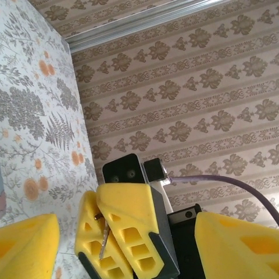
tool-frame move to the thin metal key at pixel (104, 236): 1 cm to the left / 3 cm down / 2 cm forward
